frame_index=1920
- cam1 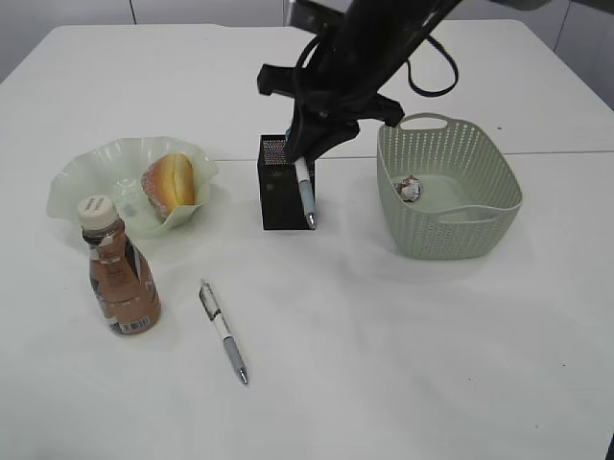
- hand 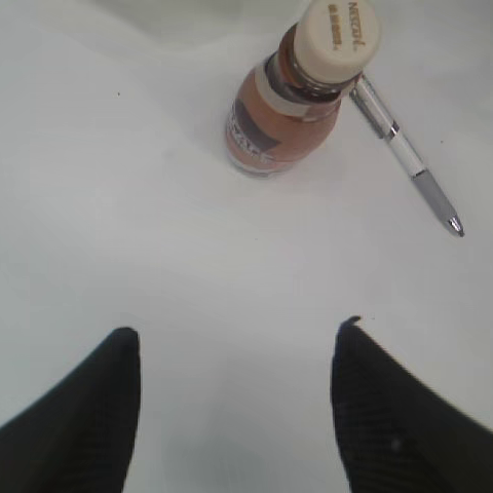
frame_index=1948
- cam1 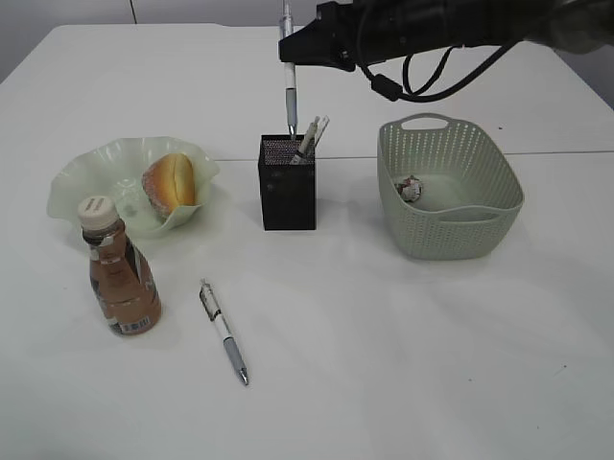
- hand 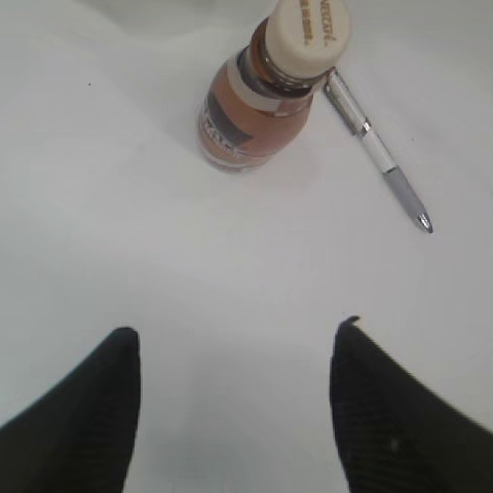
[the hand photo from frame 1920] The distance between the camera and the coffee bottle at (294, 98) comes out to 23.1 cm.
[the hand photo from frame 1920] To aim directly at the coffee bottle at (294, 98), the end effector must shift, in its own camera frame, up.
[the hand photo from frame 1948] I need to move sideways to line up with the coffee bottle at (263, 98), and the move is 1.3 cm right.
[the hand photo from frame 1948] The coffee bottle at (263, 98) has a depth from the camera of 23.6 cm.
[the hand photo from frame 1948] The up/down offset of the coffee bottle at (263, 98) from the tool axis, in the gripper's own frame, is 4.5 cm up.
